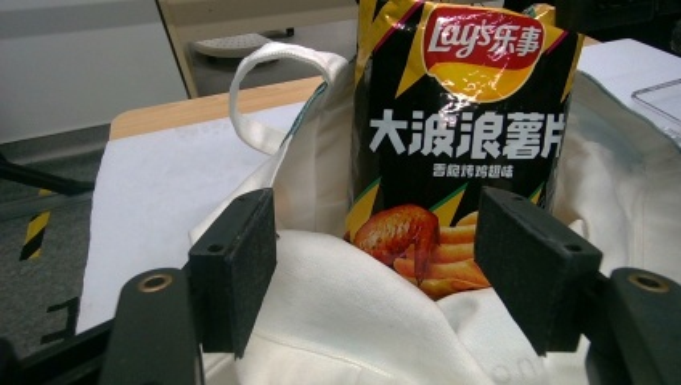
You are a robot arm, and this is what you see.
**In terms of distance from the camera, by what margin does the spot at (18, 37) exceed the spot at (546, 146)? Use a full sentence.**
The camera's distance to the spot at (18, 37) is greater than its distance to the spot at (546, 146) by 88.3 centimeters.

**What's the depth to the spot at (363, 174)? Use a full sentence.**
Along the camera's viewing axis, the spot at (363, 174) is 18.9 centimeters out.

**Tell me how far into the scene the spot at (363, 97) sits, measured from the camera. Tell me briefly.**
The depth of the spot at (363, 97) is 17.9 centimeters.

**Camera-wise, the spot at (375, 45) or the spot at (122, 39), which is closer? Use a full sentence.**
The nearer to the camera, of the spot at (375, 45) and the spot at (122, 39), is the spot at (375, 45).

